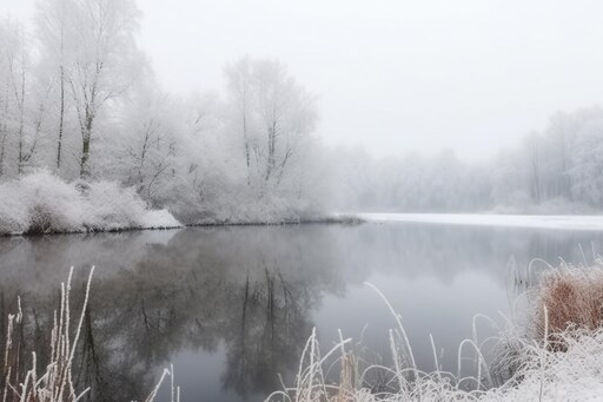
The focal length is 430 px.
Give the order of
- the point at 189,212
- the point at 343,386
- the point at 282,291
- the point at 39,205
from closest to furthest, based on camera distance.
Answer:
1. the point at 343,386
2. the point at 282,291
3. the point at 39,205
4. the point at 189,212

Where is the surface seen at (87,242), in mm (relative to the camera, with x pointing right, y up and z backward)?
(-6911, -1333, -14090)

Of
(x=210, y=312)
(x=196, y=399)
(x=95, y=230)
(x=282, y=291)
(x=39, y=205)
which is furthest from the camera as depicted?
(x=95, y=230)

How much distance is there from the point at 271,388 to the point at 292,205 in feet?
96.3

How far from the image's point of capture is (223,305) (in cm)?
688

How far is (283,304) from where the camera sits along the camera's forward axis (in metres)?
7.04

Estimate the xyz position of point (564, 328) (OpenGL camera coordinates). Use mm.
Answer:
(2892, -1397, -4679)

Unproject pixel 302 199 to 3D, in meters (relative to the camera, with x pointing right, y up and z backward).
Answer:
(0.06, 0.09, -33.67)

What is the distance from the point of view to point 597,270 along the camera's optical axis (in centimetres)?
516

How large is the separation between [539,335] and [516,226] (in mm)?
24457

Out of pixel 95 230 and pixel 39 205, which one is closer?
pixel 39 205

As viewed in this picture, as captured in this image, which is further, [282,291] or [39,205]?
[39,205]

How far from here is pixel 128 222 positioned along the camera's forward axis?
2097 cm

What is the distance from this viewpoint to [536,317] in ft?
16.8

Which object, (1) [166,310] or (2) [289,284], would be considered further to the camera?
(2) [289,284]

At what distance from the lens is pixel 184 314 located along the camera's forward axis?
6356mm

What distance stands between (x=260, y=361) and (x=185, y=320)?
1.85 m

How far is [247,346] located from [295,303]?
211 cm

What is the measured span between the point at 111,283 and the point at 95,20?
764 inches

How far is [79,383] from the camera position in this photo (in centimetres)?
386

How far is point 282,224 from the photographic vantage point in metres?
32.2

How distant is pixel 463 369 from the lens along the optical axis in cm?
457

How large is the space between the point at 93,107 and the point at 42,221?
7.52 m
